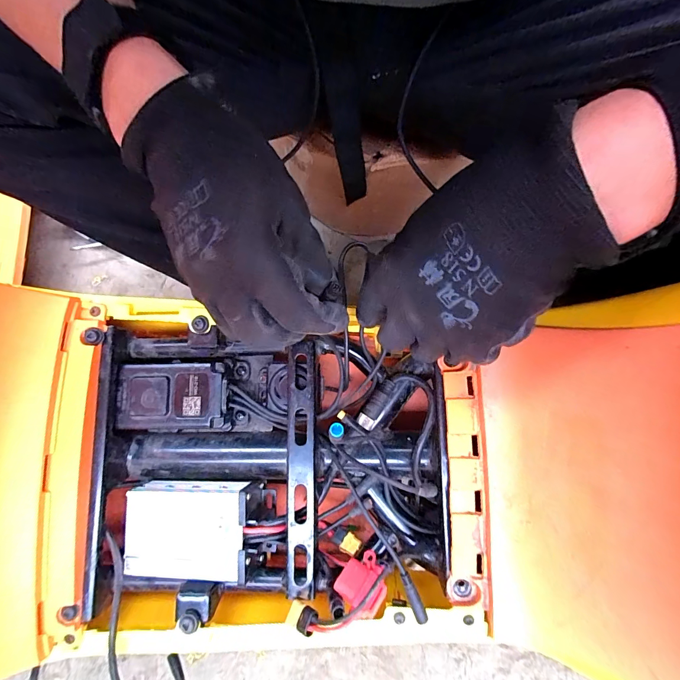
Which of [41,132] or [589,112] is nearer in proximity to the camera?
[589,112]

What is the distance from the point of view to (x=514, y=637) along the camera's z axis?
0.235 m

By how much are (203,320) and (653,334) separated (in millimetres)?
298

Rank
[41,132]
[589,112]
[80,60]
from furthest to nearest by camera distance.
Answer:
[41,132] > [80,60] > [589,112]

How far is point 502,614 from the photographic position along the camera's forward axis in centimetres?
23.9

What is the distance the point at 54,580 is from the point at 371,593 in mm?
239

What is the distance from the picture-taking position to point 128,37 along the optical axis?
163 mm

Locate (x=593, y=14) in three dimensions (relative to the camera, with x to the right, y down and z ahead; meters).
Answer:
(0.171, -0.219, 0.235)

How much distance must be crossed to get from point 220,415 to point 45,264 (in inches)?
22.08

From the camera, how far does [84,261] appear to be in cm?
62.0

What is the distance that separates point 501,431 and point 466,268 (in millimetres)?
139

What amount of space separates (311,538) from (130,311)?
0.241 m

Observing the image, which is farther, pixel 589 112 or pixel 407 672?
pixel 407 672

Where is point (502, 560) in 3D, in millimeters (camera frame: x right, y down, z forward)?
(111, 150, 238)

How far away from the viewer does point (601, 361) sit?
0.205 meters

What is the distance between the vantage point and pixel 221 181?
0.546 feet

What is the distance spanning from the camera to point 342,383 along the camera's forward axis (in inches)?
11.24

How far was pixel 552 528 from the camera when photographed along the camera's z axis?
21.3 cm

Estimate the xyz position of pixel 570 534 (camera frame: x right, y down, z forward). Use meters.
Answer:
(0.135, 0.114, 0.204)

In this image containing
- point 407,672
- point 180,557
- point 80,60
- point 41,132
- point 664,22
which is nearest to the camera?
point 80,60

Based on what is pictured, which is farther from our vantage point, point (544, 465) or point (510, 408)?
point (510, 408)

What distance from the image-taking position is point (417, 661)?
451mm

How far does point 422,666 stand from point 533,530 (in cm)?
37.7
